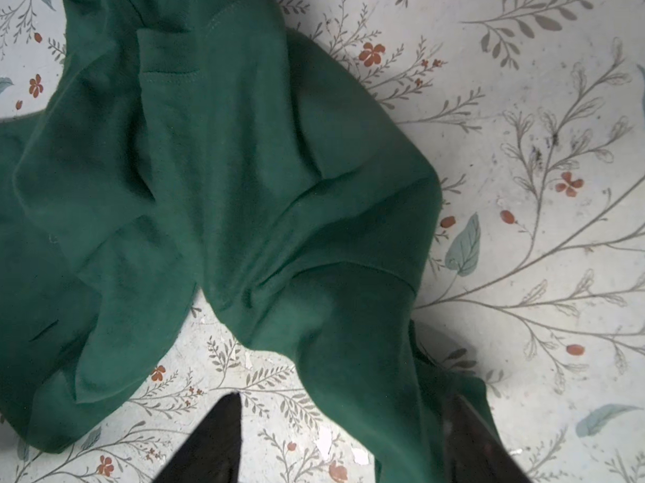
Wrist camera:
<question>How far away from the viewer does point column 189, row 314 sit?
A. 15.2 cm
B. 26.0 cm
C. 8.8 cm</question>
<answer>B</answer>
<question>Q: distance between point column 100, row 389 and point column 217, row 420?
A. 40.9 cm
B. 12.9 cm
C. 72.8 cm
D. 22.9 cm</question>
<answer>D</answer>
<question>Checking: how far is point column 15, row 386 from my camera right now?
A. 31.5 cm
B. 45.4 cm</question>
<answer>A</answer>
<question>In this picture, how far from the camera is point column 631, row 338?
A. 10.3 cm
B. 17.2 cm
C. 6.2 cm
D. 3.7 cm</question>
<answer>B</answer>
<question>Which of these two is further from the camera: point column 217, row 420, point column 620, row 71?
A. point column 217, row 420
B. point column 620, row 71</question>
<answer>B</answer>
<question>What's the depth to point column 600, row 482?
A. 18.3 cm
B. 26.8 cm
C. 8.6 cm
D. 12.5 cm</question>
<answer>A</answer>
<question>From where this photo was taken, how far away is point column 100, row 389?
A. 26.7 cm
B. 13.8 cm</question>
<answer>A</answer>
